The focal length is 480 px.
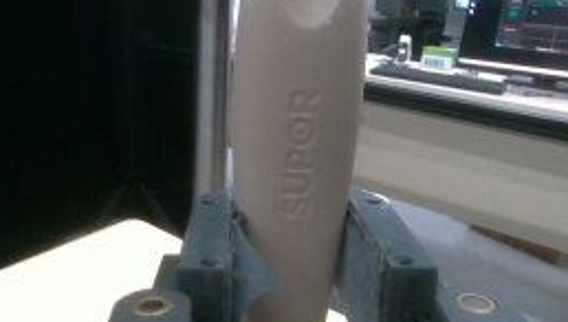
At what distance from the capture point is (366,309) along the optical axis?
0.269ft

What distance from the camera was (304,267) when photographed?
94mm

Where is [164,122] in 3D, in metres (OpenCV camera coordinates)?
(-0.391, -0.124, 1.539)

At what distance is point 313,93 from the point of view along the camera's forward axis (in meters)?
0.084

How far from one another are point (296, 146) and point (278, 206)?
0.012m

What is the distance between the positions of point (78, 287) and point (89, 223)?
1183 mm

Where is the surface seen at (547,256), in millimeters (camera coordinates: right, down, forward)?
(1103, 408, 2084)

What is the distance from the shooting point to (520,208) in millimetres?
1531

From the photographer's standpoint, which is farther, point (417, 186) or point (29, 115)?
point (417, 186)

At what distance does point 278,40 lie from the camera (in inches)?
3.21

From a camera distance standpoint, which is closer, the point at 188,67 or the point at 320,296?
the point at 320,296

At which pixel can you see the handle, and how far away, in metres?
[296, 173], 0.088 metres

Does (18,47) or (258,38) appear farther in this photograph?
(18,47)

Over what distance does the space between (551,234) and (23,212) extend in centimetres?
163.2

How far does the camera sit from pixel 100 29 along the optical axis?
4.664 ft

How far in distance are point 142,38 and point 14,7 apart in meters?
0.368

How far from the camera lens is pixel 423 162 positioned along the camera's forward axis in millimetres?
1651

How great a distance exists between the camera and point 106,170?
162.6 cm
